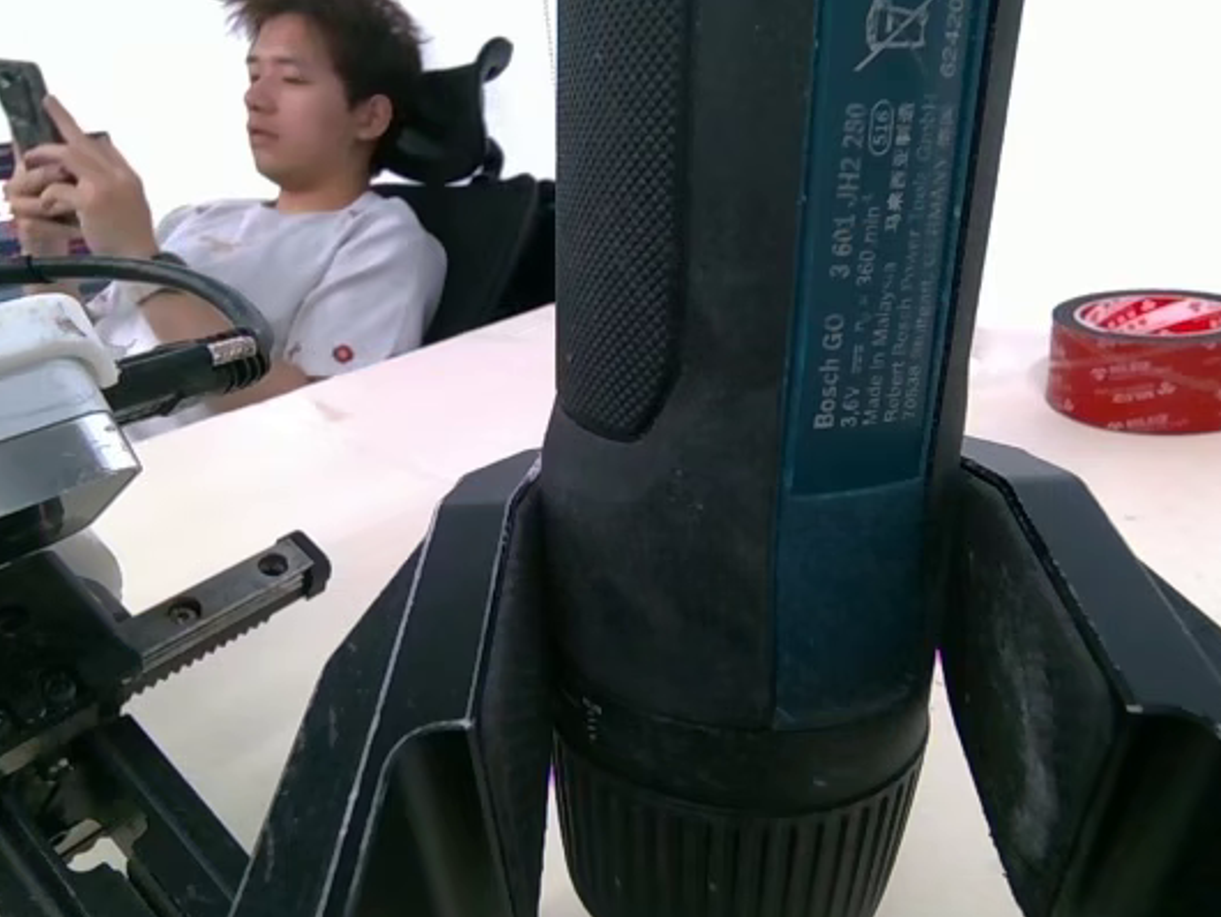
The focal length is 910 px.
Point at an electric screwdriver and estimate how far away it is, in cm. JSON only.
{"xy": [784, 67], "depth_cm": 6.1}
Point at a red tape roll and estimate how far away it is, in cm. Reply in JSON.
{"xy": [1143, 362], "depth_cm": 45.5}
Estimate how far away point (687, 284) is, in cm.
6.6
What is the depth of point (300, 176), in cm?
106.7
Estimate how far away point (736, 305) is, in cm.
6.6
